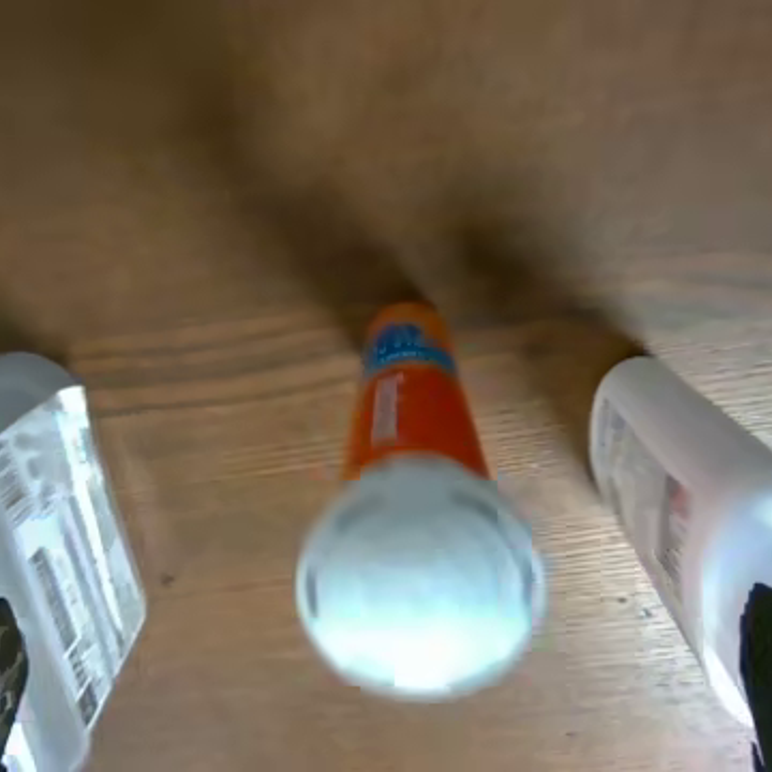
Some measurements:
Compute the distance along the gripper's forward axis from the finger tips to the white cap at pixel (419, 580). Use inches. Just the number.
0.4
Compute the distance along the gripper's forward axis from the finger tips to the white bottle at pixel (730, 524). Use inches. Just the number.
1.7
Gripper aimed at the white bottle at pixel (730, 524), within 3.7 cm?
Nope
